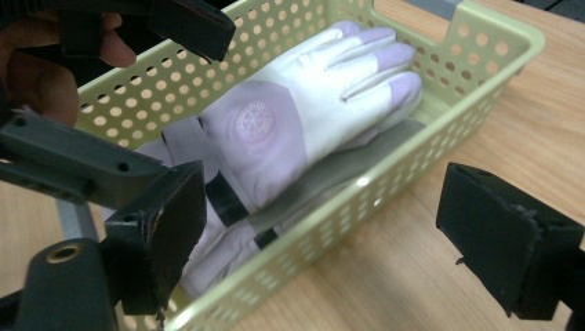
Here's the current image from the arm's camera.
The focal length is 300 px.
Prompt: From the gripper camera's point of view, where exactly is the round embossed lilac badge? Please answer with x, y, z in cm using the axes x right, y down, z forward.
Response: (-2.6, -3.0, 20.5)

